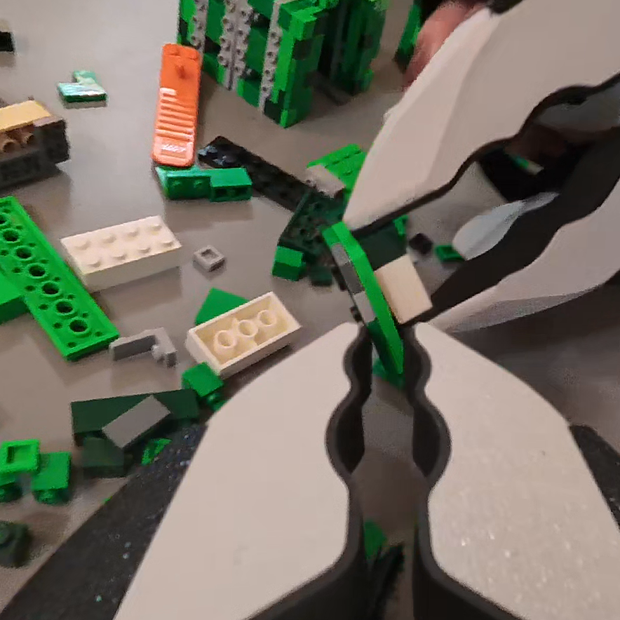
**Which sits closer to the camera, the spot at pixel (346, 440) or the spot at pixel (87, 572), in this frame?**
spot at pixel (87, 572)

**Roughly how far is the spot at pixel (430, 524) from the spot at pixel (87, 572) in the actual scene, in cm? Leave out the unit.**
4.4

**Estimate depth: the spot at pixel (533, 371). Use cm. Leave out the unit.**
21.6

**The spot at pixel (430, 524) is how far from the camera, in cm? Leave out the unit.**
7.3

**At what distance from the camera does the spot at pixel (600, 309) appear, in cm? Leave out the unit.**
25.1

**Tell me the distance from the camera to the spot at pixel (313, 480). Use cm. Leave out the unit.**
8.2

